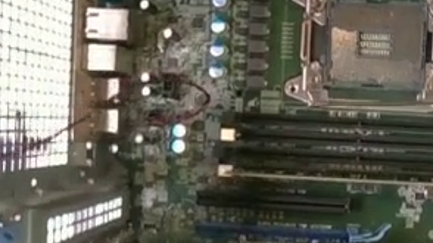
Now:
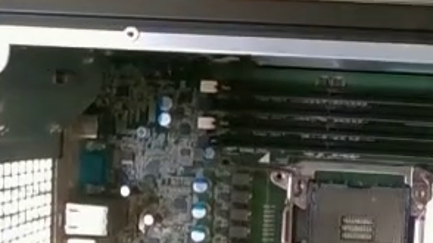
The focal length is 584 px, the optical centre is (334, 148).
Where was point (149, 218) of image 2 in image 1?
[168, 32]
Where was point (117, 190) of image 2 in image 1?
[135, 8]
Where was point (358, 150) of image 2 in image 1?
out of view
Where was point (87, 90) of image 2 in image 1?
out of view
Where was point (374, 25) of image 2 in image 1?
out of view
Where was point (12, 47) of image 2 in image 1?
out of view
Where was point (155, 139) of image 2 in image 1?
out of view
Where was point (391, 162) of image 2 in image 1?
out of view
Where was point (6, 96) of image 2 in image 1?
out of view
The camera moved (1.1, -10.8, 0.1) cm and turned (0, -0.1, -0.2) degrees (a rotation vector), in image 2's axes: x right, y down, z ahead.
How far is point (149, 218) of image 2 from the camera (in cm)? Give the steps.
In image 1: (168, 32)
Lens distortion: small
Without the rotation = (168, 32) rotated by (0, 0.1, 0.2) degrees = (170, 31)
Shift in y = 31 - 218 = -187 px
Pixels from centre = 31 - 148 = -117 px
Depth = (focal length × move down - pixels from centre × move ahead) / shift = (584 × (-10.8) - (-117) × 0.1) / (-187) = (-6307.2 - (-11.7)) / (-187) = -6295.5 / (-187) = 33.7 cm
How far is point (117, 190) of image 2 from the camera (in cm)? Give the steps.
In image 1: (135, 8)
Lens distortion: small
Without the rotation = (135, 8) rotated by (0, 0.1, 0.2) degrees = (137, 7)
Shift in y = 7 - 190 = -183 px
Pixels from centre = 7 - 148 = -141 px
Depth = (focal length × move down - pixels from centre × move ahead) / shift = (584 × (-10.8) - (-141) × 0.1) / (-183) = (-6307.2 - (-14.1)) / (-183) = -6293.1 / (-183) = 34.4 cm
